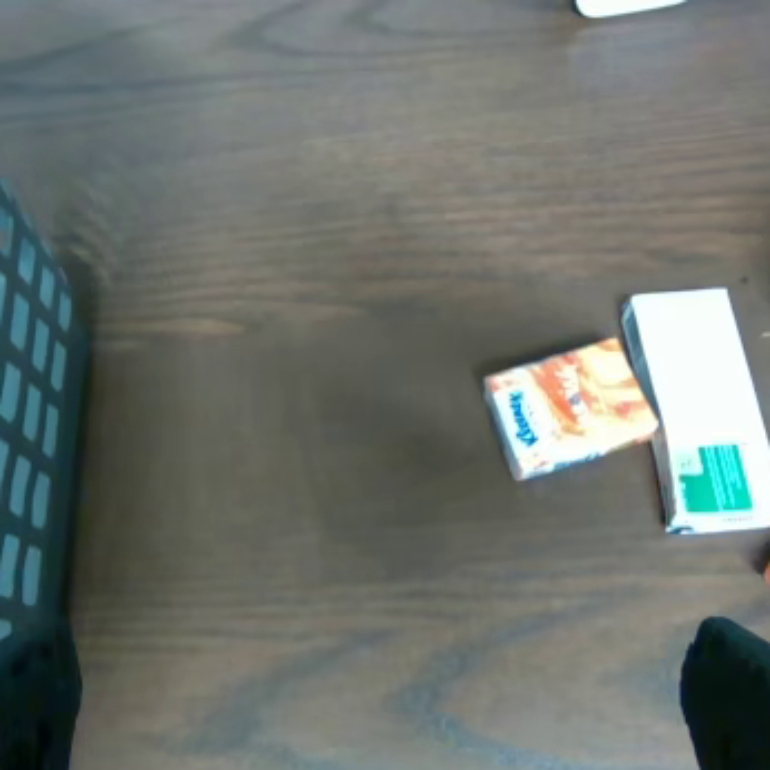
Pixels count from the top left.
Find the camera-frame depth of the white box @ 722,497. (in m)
0.340
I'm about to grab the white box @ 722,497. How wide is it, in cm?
4.9
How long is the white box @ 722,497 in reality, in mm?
124
